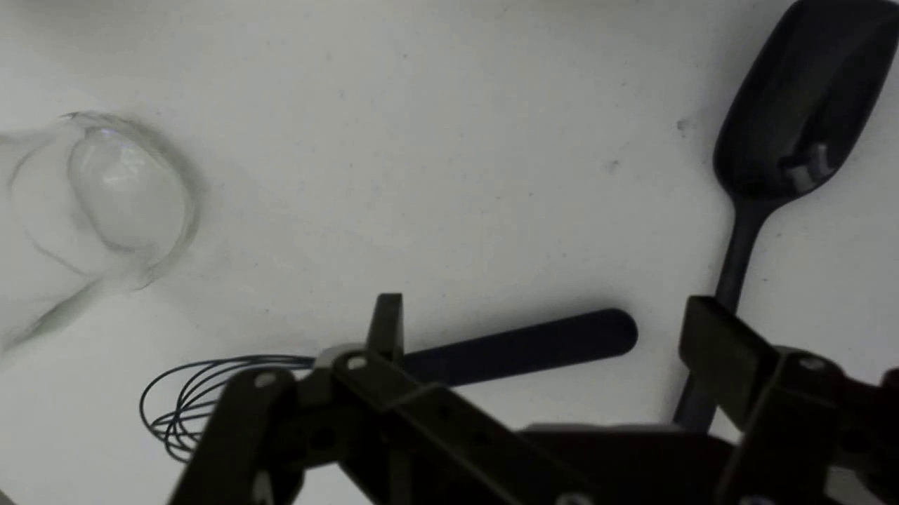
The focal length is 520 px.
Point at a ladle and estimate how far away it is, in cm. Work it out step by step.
Position in the image: (794, 105)
Endpoints: (728, 115), (837, 169)
Size in pixels = sqrt((837 - 728)^2 + (169 - 115)^2) = 122 px
True size: about 4.9 cm
Depth = focal length * true size / size in pixels = 520 * 4.9 / 122 = 20.9 cm
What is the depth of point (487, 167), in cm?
24.9
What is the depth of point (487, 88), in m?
0.237
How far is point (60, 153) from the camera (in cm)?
26.6
